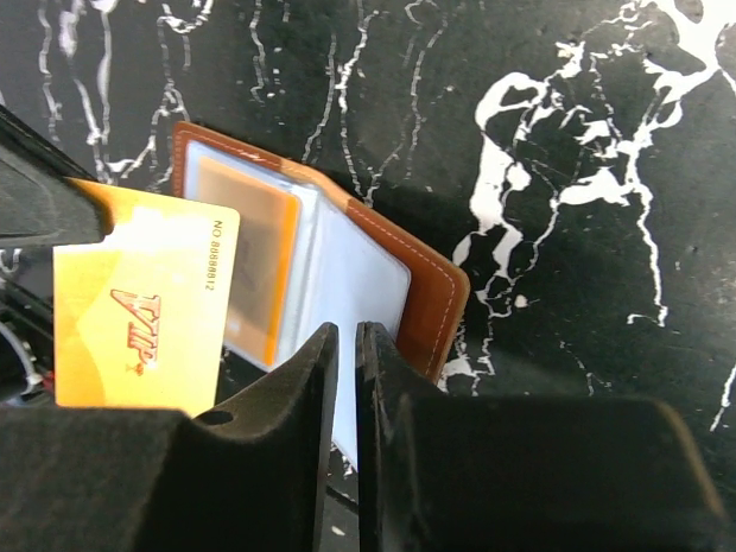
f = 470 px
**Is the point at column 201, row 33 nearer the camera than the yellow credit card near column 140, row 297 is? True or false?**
false

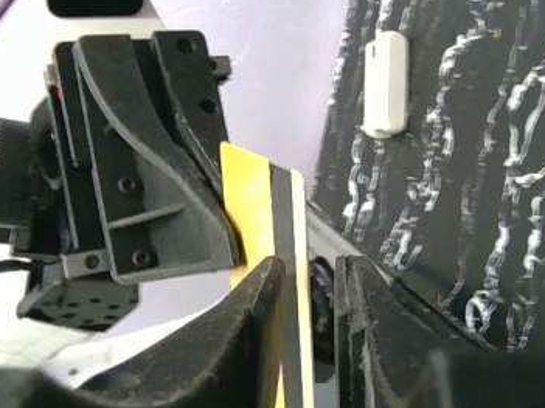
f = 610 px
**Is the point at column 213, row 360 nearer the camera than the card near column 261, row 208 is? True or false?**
true

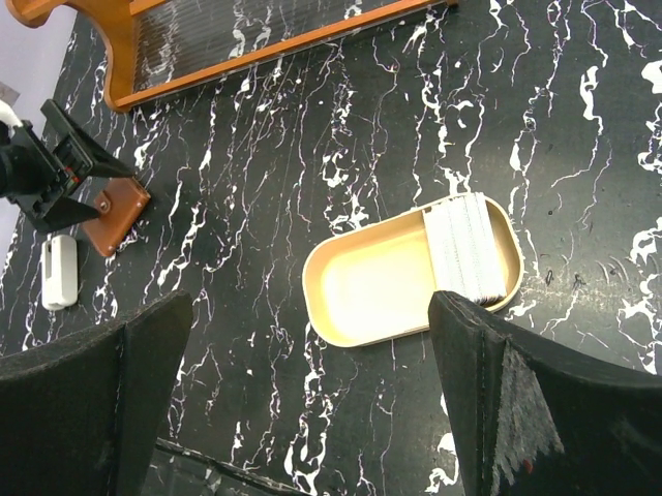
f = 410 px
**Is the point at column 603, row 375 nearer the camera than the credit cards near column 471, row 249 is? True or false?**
true

